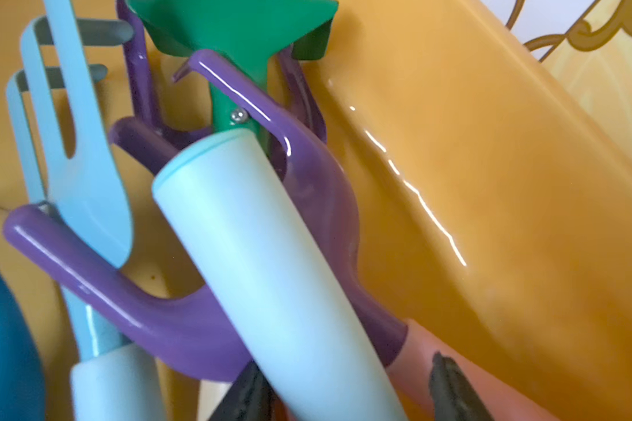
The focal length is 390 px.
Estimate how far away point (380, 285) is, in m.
0.156
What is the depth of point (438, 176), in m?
0.171
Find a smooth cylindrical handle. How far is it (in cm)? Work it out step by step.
Pixel: (221, 195)
Edge pixels: (252, 355), (347, 300)
Size in the image = √((347 - 252)² + (355 - 300)²) = 110 px
Physical size ≈ 2.2 cm
Distance = focal length × physical size / size in the image = 390 × 2.2 / 110 = 7.8 cm
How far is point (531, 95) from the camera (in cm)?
13.4
